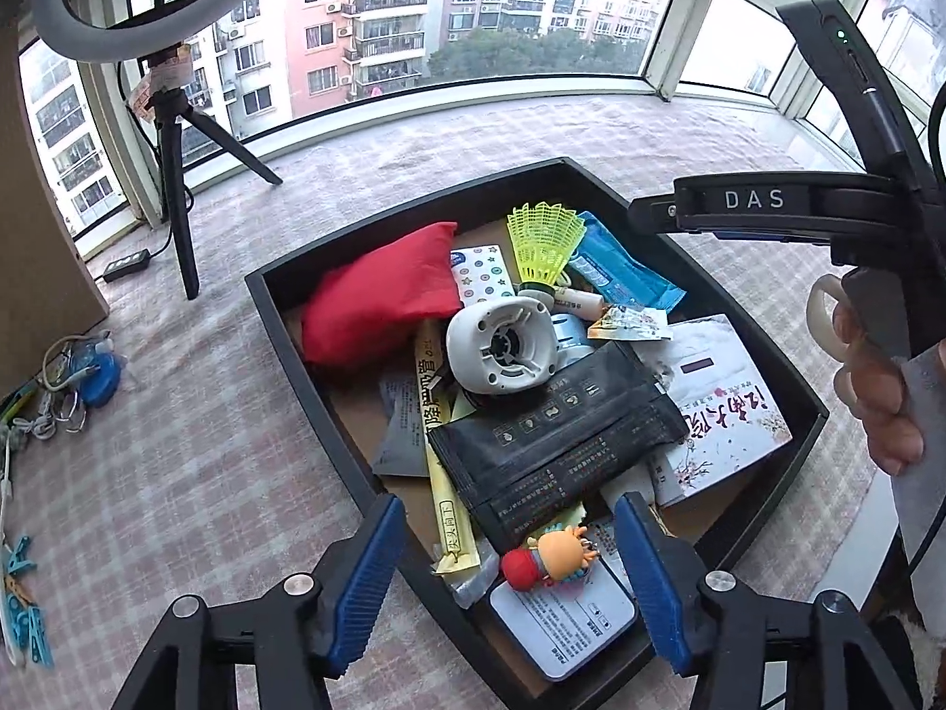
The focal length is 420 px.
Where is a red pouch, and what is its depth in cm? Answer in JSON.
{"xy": [377, 300], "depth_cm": 23.7}
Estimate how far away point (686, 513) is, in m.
0.265
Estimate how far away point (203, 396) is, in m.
0.251
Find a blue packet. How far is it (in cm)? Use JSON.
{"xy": [621, 266], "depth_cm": 33.4}
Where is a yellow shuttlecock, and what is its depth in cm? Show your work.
Position in the image: (543, 246)
Endpoints: (510, 236), (567, 261)
Size in pixels = sqrt((567 - 510)^2 + (261 - 236)^2) = 62 px
True size ≈ 4.6 cm
Distance from the camera = focal length * true size / size in pixels = 420 * 4.6 / 62 = 31.2 cm
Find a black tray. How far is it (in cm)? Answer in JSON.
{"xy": [297, 368], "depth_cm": 22.3}
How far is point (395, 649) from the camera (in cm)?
20.2
